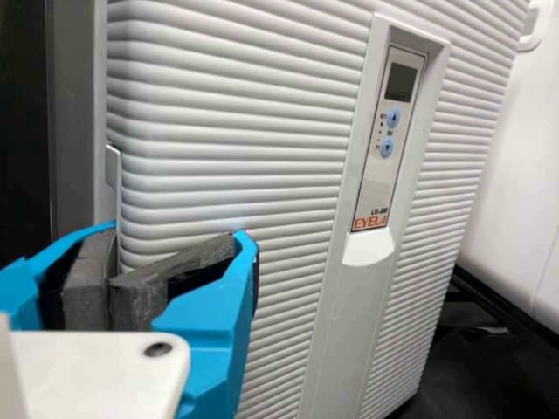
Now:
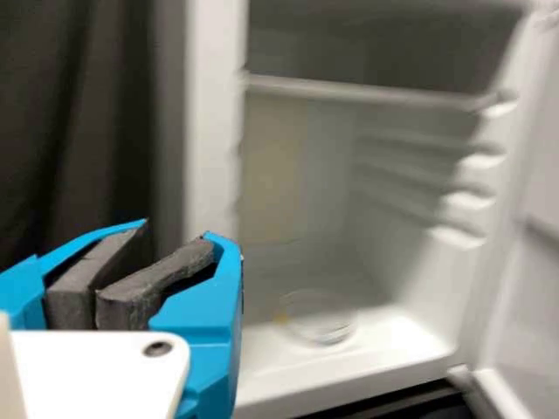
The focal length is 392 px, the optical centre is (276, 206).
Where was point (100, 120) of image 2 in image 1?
out of view
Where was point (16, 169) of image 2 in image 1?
out of view
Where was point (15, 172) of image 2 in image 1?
out of view
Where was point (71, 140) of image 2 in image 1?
out of view
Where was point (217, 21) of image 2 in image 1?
out of view
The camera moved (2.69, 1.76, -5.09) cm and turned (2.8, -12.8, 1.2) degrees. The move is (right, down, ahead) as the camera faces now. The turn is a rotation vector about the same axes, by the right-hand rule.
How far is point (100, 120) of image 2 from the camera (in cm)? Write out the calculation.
Match in image 1: out of view, so can't triangulate
Depth by eye ≈ 40.5 cm
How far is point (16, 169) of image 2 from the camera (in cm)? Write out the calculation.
Match in image 1: out of view, so can't triangulate
Depth by eye ≈ 38.6 cm
